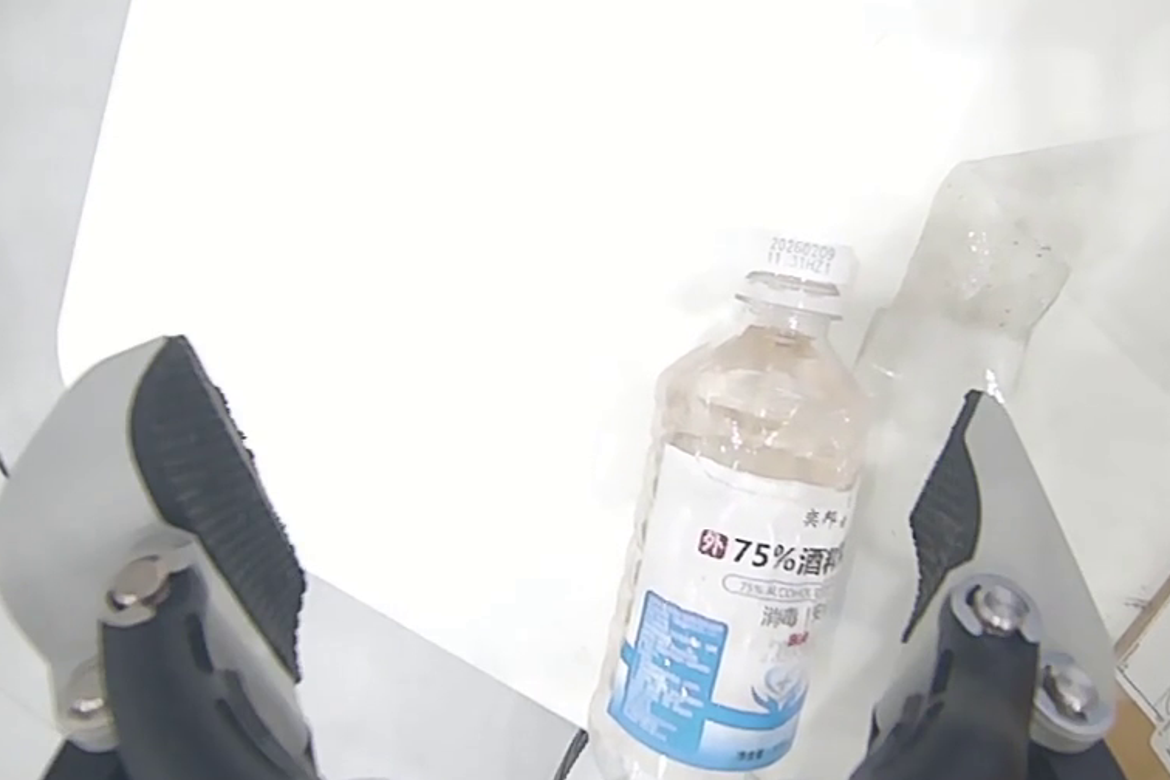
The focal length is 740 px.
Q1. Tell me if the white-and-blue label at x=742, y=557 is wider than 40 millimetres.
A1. yes

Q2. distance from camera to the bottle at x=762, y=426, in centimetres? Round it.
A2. I'd say 20 centimetres.

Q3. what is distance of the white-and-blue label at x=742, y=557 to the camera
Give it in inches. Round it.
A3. Maybe 8 inches.

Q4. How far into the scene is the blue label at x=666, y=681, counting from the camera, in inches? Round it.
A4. I'd estimate 8 inches.

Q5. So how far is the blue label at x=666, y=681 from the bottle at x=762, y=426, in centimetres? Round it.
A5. They're about 8 centimetres apart.

